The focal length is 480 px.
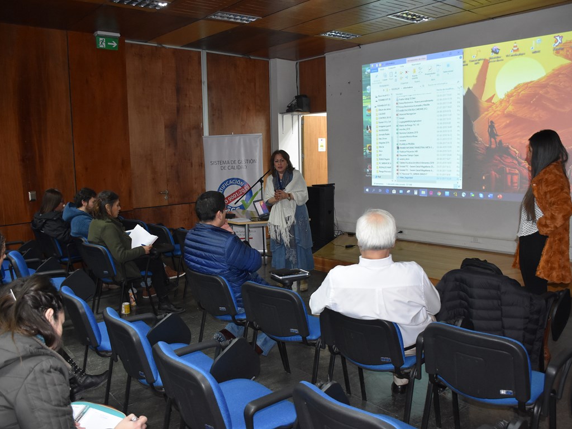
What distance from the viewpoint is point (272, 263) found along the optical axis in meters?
5.55

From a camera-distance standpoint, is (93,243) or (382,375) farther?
(93,243)

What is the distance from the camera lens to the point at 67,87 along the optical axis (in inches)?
248

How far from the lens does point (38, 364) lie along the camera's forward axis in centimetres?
140

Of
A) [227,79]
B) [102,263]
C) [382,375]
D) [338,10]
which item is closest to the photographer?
[382,375]

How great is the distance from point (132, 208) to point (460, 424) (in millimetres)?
5495

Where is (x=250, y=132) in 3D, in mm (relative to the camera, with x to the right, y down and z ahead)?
(-632, -1456, 8534)

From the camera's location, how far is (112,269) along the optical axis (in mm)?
4391

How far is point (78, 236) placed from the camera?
5034mm

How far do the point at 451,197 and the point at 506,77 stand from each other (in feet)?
5.39

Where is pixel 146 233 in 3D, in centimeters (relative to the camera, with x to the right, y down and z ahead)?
(-137, 18, 472)

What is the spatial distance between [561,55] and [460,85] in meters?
1.18

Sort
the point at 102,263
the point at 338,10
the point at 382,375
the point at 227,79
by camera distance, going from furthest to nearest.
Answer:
1. the point at 227,79
2. the point at 338,10
3. the point at 102,263
4. the point at 382,375

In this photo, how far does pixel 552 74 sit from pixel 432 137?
158 centimetres

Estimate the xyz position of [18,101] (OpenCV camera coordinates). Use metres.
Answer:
(-3.32, -1.40, 5.92)

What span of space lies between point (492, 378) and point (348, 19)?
200 inches

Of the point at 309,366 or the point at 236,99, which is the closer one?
the point at 309,366

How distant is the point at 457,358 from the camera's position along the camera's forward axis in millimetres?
2138

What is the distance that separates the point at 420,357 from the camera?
240 centimetres

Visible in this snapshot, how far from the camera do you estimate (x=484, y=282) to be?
2.50 m

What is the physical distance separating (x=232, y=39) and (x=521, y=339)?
19.8ft

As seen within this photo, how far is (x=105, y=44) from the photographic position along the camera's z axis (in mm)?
6528
